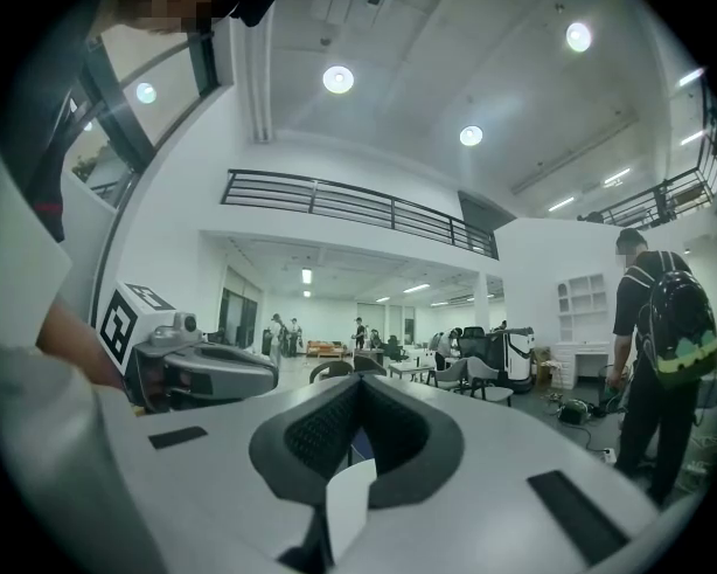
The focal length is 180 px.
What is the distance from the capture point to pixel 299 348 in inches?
250.94

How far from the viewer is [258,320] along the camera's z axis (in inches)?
241.74

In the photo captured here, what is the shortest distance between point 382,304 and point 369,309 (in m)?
0.59

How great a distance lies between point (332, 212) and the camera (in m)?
3.27

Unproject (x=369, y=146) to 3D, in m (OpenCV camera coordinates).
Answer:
(0.281, -3.632, 3.842)

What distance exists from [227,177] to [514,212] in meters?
9.39

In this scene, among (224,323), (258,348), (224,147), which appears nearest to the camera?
(224,147)

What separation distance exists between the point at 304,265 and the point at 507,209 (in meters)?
7.53

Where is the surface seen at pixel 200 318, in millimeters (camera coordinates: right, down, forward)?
(-2943, 592, 2612)

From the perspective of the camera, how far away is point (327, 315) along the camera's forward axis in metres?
6.81

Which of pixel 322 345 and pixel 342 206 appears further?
pixel 322 345

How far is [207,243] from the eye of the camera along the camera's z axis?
2.65m

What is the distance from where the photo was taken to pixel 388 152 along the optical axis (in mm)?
3964

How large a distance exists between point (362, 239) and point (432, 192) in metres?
3.00

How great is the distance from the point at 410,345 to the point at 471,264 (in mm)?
4200

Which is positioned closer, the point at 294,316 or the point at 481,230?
the point at 481,230

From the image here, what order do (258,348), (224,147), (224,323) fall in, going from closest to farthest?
(224,147)
(224,323)
(258,348)

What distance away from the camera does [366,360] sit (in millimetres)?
2027

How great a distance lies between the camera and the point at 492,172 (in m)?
4.76

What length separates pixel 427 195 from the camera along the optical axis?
13.967ft

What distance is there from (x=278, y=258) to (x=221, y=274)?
140.8 cm

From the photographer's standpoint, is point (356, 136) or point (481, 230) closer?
point (356, 136)

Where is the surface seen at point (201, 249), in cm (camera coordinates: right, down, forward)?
(-279.7, -66.0, 249.6)
